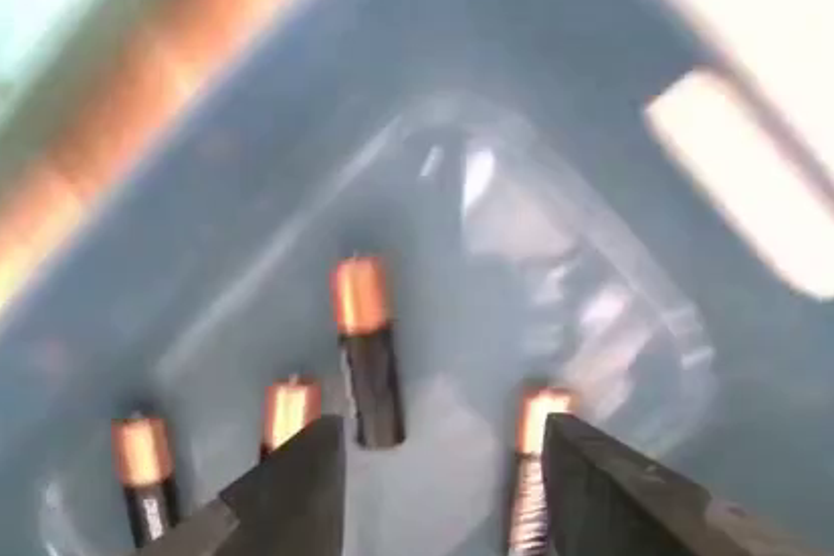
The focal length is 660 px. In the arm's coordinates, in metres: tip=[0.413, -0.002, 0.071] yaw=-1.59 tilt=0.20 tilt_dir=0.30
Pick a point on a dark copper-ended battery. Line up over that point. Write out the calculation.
Dark copper-ended battery: at (534, 544)
Where the gripper would land: (434, 363)
Gap right in the picture ≈ 0.028 m
Gap up in the picture ≈ -0.049 m
Picture right, in the arm's axes = (cos(yaw), sin(yaw)) = (cos(-1.59), sin(-1.59)) = (-0.019, -1.000)
Picture up, in the arm's axes = (-sin(yaw), cos(yaw)) = (1.000, -0.019)
Move = gap right × picture right + gap up × picture up = 0.028 × (-0.019, -1.000) + (-0.049) × (1.000, -0.019) = (-0.050, -0.027) m
New position = tip + move = (0.413, -0.002) + (-0.050, -0.027) = (0.363, -0.029) m
Distance to move = √((-0.050)² + (-0.027)²) = 0.057 m
Already lined up (within 0.02 m)? 0.057 ≥ 0.02, so no
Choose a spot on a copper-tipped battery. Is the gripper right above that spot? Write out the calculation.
Copper-tipped battery: at (362, 310)
Where the gripper would land: (434, 363)
Gap right in the picture ≈ -0.018 m
Gap up in the picture ≈ 0.016 m
Picture right, in the arm's axes = (cos(yaw), sin(yaw)) = (cos(-1.59), sin(-1.59)) = (-0.019, -1.000)
Picture up, in the arm's axes = (-sin(yaw), cos(yaw)) = (1.000, -0.019)
Move = gap right × picture right + gap up × picture up = -0.018 × (-0.019, -1.000) + 0.016 × (1.000, -0.019) = (0.016, 0.018) m
New position = tip + move = (0.413, -0.002) + (0.016, 0.018) = (0.429, 0.016) m
Distance to move = √(0.016² + 0.018²) = 0.024 m
Lined up (within 0.02 m)? 0.024 ≥ 0.02, so no
